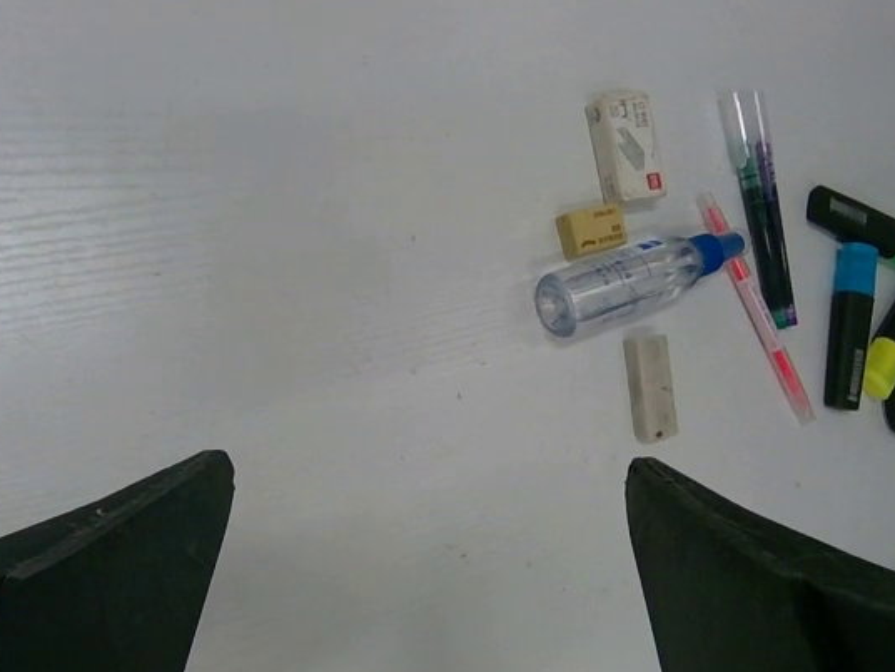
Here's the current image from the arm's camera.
[request] Work out how far left or right the small white box at (620,116) is from the claw.
1) left 9.1 centimetres
2) right 9.1 centimetres
[reply] 2
[request] Work out how far left or right the beige eraser at (647,353) is from the claw.
1) left 10.7 centimetres
2) right 10.7 centimetres
[reply] 2
[request] If the end effector travels 30 centimetres straight along where it's pointed, does it stop short of the beige eraser at (647,353)?
1) No
2) Yes
[reply] 1
